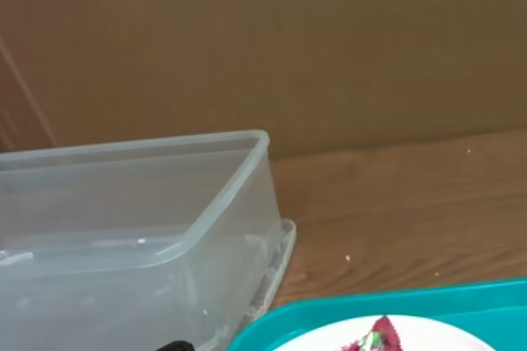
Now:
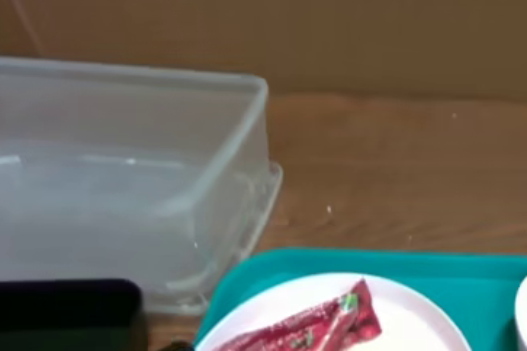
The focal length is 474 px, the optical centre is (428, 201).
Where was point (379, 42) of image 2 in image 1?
[383, 91]
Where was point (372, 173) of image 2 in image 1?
[390, 216]
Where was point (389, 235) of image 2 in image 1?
[416, 274]
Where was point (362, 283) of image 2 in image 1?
[384, 320]
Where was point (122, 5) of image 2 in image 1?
[131, 95]
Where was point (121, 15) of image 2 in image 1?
[131, 106]
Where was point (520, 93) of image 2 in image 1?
out of view
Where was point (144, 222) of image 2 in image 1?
[133, 279]
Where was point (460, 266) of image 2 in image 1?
[499, 293]
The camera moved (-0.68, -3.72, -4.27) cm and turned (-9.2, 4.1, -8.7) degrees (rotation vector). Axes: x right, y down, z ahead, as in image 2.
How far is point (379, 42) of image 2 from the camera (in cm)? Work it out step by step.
In image 1: (383, 91)
Lens distortion: small
Without the rotation = (383, 91) rotated by (9.2, -4.1, 8.7) degrees = (370, -3)
Disparity in y = -3 - 42 = -45 px
Pixels from centre = -3 - 201 = -204 px
Depth = (focal length * move down - pixels from centre * move ahead) / disparity = (474 * (-3.72) - (-204) * (-4.27)) / (-45) = (-1763.28 - 871.08) / (-45) = -2634.36 / (-45) = 58.5 cm
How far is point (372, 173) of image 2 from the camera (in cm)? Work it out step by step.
In image 1: (390, 216)
Lens distortion: small
Without the rotation = (390, 216) rotated by (9.2, -4.1, 8.7) degrees = (359, 131)
Disparity in y = 131 - 173 = -42 px
Pixels from centre = 131 - 201 = -70 px
Depth = (focal length * move down - pixels from centre * move ahead) / disparity = (474 * (-3.72) - (-70) * (-4.27)) / (-42) = (-1763.28 - 298.9) / (-42) = -2062.18 / (-42) = 49.1 cm
